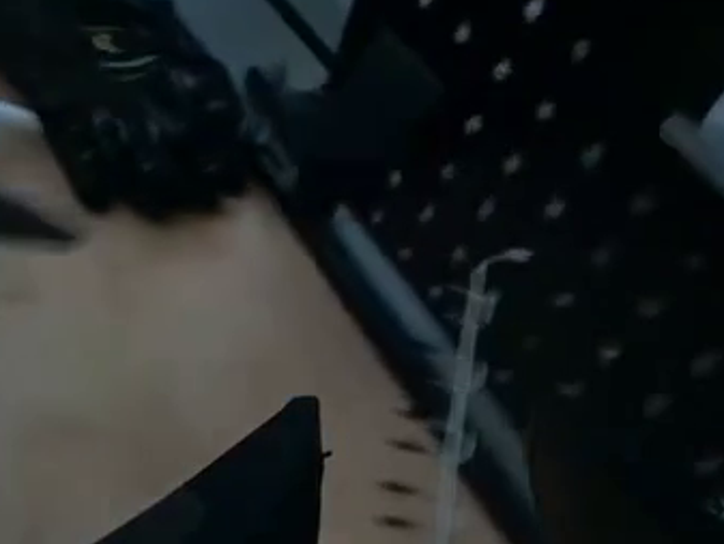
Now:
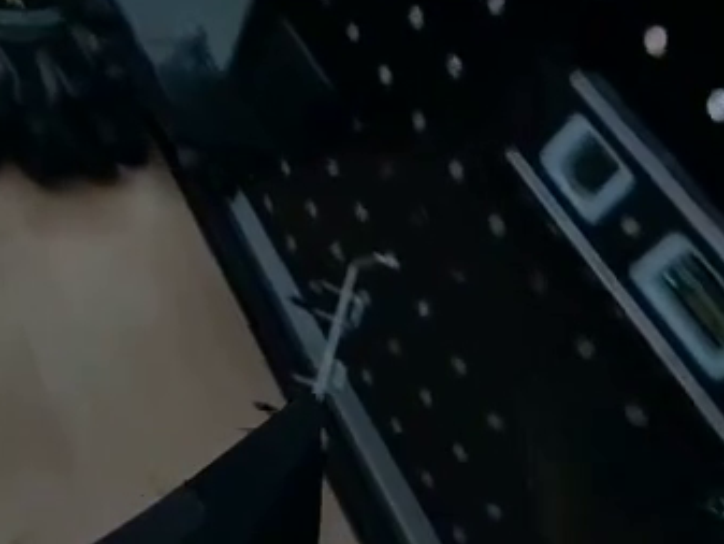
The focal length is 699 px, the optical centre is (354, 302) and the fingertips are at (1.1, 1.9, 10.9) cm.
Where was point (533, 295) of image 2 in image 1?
[691, 272]
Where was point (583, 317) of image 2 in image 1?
out of view
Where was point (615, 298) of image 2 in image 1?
out of view
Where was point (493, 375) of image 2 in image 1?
[650, 357]
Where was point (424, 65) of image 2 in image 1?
[545, 56]
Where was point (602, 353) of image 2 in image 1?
out of view
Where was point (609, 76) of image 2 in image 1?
out of view
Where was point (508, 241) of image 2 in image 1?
[657, 219]
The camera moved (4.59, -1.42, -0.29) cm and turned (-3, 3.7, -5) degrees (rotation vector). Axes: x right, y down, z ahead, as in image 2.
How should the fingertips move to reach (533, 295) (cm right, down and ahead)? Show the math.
Match in image 1: (691, 272)
Lens distortion: small
Corrected for the turn = (691, 272) rotated by (3, -3.7, 5) degrees = (641, 263)
Shift in x = 641 - 533 = 108 px
Pixels from centre = 641 - 354 = 287 px
Depth = (focal length * move right - pixels from centre * move ahead) / shift = (699 * 4.59 - 287 * (-0.29)) / 108 = (3208.41 - (-83.23)) / 108 = 3291.64 / 108 = 30.5 cm
Right of the camera = (x - centre x) * depth / focal length = (533 - 354) * 30.5 / 699 = 7.8 cm
Down from the camera = (y - centre y) * depth / focal length = (295 - 302) * 30.5 / 699 = -0.3 cm
From the fingertips = (right, down, depth) - fingertips = (7.8, -0.3, 30.5) - (1.1, 1.9, 10.9) = (6.7, -2.2, 19.6) cm
Would the fingertips close on that exact spot? no
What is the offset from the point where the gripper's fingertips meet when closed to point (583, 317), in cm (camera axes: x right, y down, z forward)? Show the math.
Match in image 1: out of view, so can't triangulate
Estimated depth: about 27.9 cm
Right of the camera = (x - centre x) * depth / focal length = (583 - 354) * 27.9 / 699 = 9.1 cm
Down from the camera = (y - centre y) * depth / focal length = (317 - 302) * 27.9 / 699 = 0.6 cm
From the fingertips = (right, down, depth) - fingertips = (9.1, 0.6, 27.9) - (1.1, 1.9, 10.9) = (8.0, -1.3, 17.0) cm
Would the fingertips close on that exact spot? no
